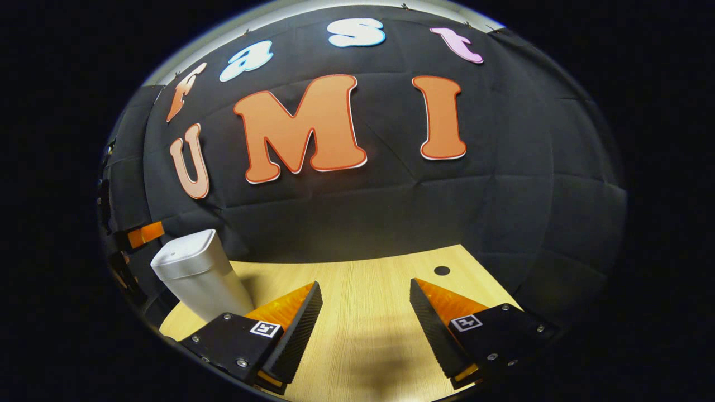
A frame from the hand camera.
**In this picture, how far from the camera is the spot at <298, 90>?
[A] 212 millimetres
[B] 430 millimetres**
[B]

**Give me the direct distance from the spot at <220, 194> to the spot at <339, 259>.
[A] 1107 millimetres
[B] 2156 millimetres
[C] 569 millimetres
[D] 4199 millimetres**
[C]

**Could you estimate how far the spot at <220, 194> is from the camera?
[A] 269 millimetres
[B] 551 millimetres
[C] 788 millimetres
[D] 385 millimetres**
[B]

